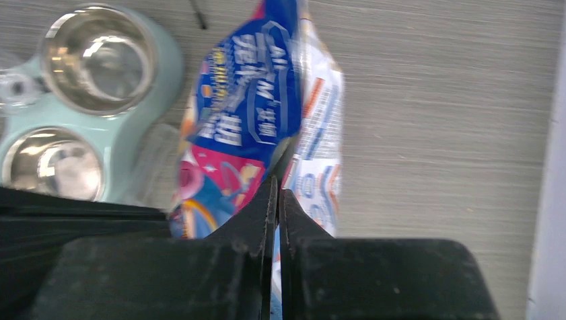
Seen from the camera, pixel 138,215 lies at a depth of 13.4 centimetres.
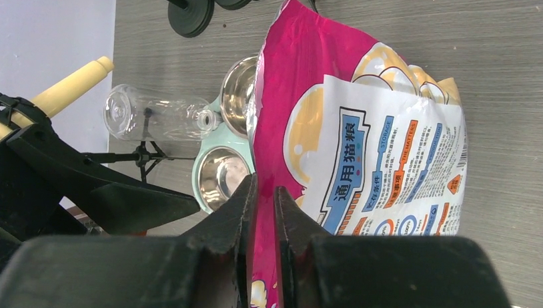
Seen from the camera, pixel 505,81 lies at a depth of 34.2 centimetres.
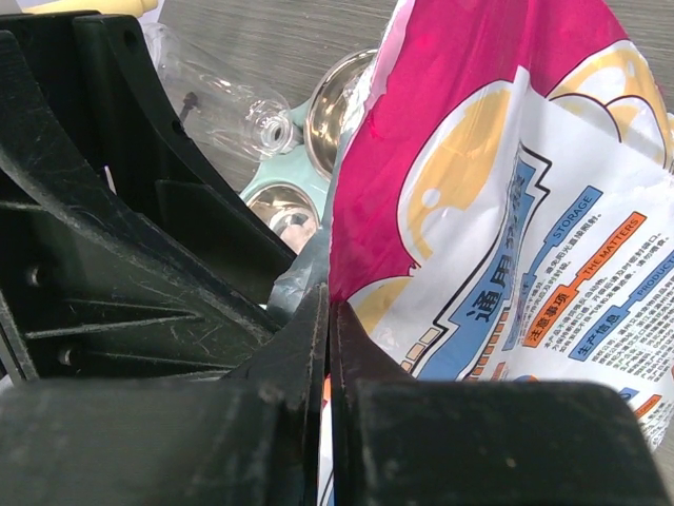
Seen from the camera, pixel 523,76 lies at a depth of 12.6 centimetres.
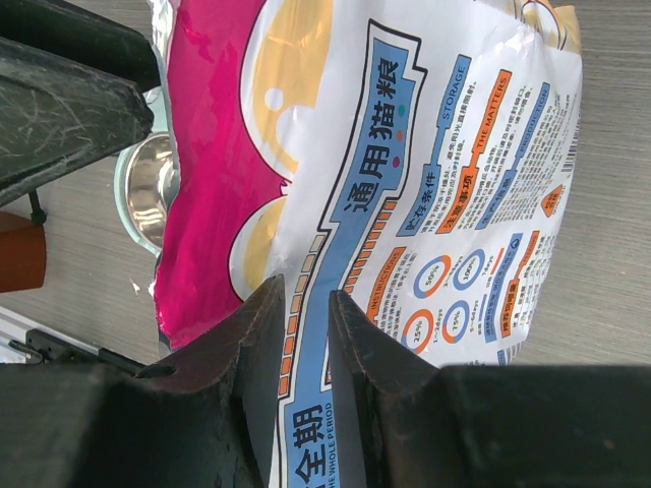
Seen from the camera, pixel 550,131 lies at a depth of 21.1 centimetres.
